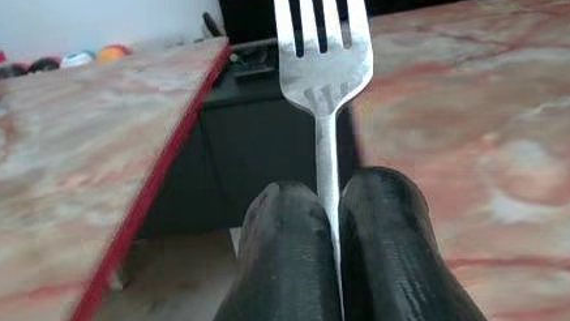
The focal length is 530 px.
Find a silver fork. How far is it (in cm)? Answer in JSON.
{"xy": [320, 81], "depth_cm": 12.6}
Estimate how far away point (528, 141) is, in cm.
39.3
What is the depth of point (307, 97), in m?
0.125
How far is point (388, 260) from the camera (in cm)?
7.1
